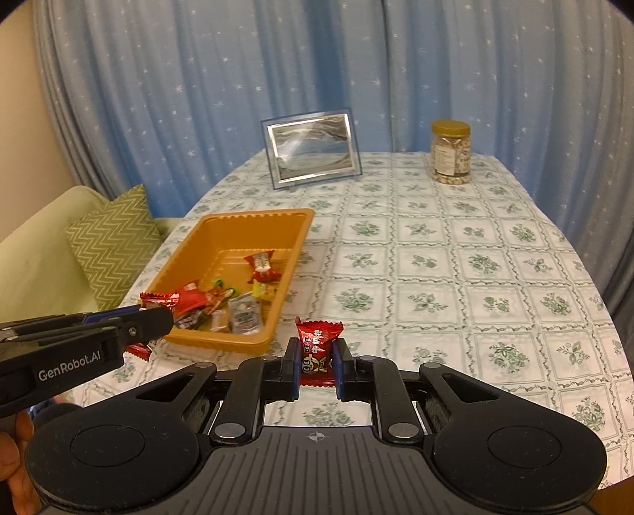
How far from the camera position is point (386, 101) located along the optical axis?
0.76m

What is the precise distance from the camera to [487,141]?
0.74m

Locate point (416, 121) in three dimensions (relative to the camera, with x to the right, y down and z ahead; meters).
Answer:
(0.317, -0.486, 0.811)

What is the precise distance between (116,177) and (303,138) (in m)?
1.02

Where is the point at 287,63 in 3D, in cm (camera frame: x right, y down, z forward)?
(-8.8, -65.5, 74.6)

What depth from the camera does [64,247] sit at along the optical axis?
2.956 ft

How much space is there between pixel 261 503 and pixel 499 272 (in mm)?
461

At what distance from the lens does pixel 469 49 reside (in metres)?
0.58

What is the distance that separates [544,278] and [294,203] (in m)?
0.51

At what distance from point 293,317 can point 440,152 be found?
0.50 metres

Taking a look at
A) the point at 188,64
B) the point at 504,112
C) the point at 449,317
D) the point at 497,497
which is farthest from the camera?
the point at 188,64

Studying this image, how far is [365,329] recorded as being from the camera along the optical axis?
361mm

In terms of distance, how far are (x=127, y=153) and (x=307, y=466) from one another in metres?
1.45

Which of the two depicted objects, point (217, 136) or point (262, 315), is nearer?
point (262, 315)

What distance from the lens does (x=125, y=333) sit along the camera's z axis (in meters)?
0.12

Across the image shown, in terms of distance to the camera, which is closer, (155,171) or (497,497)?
(497,497)

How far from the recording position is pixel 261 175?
803 millimetres

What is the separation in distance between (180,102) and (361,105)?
2.097 feet

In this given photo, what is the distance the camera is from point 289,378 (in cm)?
8.9

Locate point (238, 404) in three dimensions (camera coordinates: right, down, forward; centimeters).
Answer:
(-1.9, 3.2, 6.7)

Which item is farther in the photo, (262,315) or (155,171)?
(155,171)

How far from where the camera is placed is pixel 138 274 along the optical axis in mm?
972

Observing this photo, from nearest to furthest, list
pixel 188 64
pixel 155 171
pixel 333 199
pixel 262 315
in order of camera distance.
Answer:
1. pixel 262 315
2. pixel 333 199
3. pixel 188 64
4. pixel 155 171
